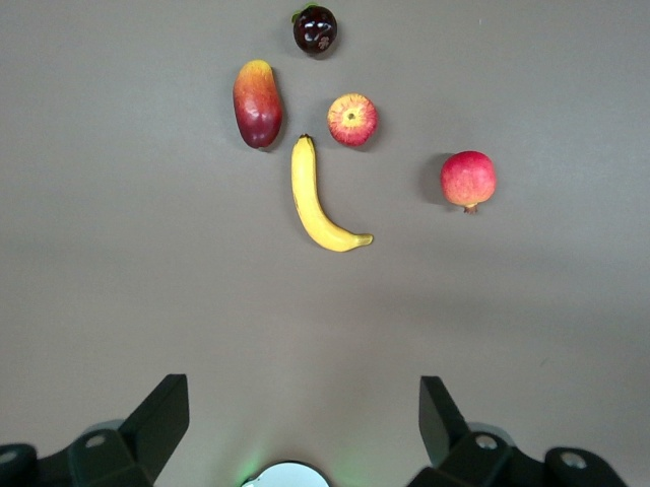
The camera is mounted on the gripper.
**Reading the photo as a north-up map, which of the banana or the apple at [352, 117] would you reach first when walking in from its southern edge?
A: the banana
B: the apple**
A

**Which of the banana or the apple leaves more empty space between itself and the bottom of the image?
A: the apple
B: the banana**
A

